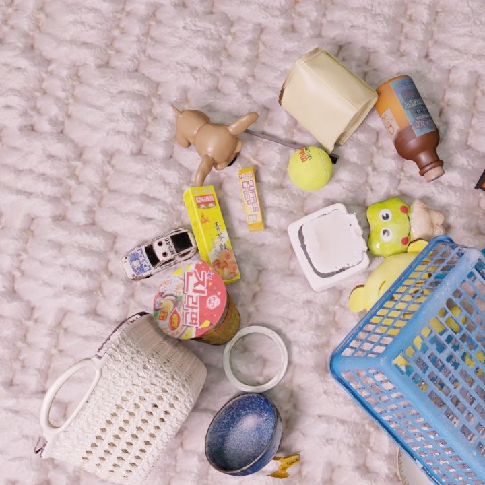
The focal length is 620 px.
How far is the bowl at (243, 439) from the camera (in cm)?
84.7
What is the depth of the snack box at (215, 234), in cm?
90.4
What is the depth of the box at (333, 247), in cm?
87.9
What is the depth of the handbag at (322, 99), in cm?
90.5
